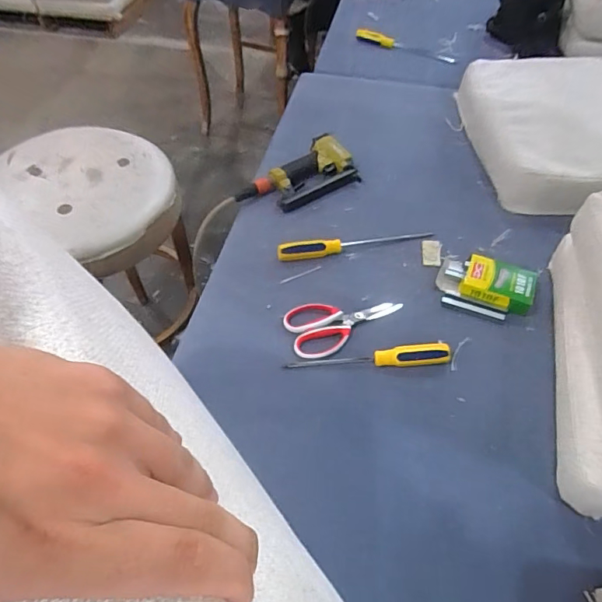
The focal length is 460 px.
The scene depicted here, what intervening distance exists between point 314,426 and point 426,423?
159 mm

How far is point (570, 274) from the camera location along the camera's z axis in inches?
30.04

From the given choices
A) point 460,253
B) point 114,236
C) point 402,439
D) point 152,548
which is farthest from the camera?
point 114,236

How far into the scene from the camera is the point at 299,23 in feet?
7.456

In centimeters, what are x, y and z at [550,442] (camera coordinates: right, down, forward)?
(35.8, 20.4, 65.1)

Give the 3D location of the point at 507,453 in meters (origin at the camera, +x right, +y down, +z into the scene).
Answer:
(0.290, 0.214, 0.637)

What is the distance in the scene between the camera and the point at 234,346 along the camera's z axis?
0.733 meters

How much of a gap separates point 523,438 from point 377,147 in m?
0.753

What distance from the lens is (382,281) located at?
0.819 m

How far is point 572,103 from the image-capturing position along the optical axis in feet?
3.500

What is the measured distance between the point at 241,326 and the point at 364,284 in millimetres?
224

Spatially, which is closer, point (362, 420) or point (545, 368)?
point (362, 420)

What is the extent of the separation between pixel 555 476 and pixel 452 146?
2.493 feet

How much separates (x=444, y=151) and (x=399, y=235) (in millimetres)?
325

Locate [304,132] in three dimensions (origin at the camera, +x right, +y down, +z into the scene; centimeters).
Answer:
(1.0, -41.9, 119.3)

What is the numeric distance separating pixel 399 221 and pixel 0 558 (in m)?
0.853

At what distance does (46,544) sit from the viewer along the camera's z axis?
0.151 m

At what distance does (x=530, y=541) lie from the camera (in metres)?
0.555

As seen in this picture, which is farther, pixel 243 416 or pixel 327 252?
pixel 327 252

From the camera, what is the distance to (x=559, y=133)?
98.0cm

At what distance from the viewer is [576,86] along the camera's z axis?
1117mm

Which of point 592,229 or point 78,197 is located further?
point 78,197

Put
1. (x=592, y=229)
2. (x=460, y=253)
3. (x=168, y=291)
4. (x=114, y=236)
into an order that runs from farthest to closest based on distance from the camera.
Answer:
(x=168, y=291)
(x=114, y=236)
(x=460, y=253)
(x=592, y=229)
